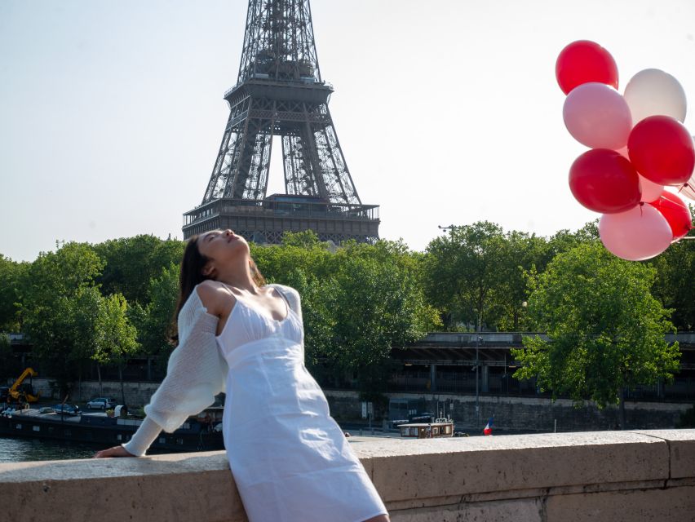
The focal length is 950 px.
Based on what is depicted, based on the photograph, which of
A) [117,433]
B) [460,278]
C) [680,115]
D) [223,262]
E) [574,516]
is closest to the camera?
[223,262]

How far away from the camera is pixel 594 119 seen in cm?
712

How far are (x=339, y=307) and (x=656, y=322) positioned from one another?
19980 mm

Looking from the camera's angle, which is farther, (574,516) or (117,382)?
(117,382)

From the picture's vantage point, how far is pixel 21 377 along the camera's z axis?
6644 cm

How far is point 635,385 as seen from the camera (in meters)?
38.4

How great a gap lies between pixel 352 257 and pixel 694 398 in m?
30.5

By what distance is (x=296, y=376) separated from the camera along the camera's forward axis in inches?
166

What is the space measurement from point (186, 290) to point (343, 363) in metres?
48.1

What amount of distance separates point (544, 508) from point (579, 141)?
3.09m

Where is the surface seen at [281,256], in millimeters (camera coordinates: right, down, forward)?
(-4840, -327, 68938)

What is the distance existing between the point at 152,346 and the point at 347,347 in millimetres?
16164

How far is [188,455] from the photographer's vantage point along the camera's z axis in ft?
15.0

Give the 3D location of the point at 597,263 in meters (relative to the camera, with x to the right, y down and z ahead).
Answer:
(10.46, 0.09, 39.62)

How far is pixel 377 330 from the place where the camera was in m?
52.9

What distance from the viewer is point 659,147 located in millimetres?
6789

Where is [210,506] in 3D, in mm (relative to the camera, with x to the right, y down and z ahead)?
(-623, 1122, 4320)

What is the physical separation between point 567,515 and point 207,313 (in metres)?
2.61

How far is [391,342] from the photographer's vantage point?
175 feet

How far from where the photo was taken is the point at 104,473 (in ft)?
13.5

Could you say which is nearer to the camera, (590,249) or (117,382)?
(590,249)

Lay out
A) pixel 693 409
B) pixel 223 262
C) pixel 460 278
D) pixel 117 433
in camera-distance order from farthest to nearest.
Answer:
pixel 460 278 > pixel 117 433 > pixel 693 409 > pixel 223 262
